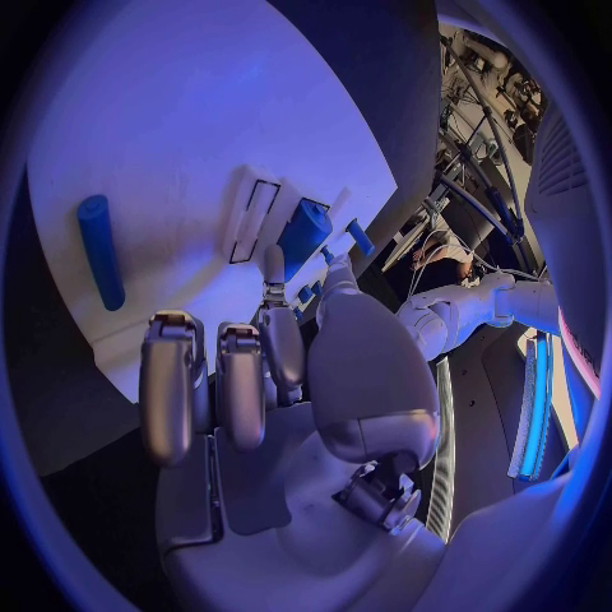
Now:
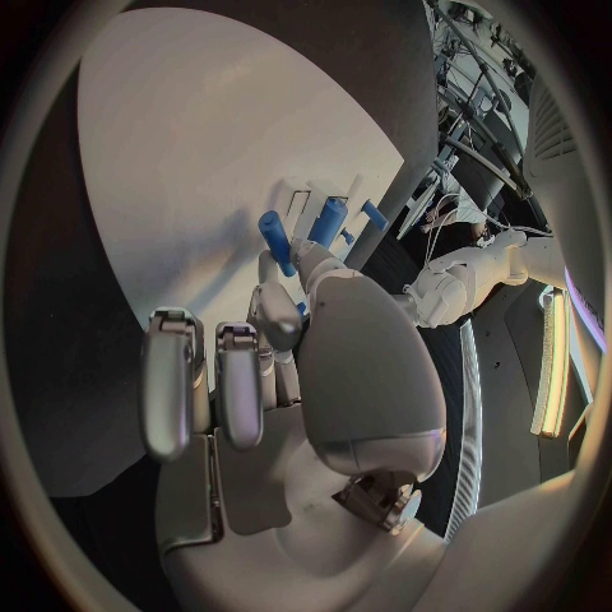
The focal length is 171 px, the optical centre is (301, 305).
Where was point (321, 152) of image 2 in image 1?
[301, 145]
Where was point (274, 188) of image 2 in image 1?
[236, 174]
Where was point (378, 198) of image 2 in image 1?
[366, 221]
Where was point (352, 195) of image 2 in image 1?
[336, 209]
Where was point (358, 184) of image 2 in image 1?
[344, 198]
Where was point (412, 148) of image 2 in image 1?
[407, 176]
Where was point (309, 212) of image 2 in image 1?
[277, 212]
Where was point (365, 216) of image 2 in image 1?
[350, 238]
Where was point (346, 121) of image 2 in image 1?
[335, 116]
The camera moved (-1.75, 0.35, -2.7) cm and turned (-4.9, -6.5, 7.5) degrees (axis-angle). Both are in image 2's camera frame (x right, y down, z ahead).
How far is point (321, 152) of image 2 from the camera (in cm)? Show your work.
In image 1: (301, 145)
Lens distortion: too large to triangulate
Depth: about 11.6 cm
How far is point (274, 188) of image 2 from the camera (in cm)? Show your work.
In image 1: (236, 174)
Lens distortion: too large to triangulate
Depth: about 11.0 cm
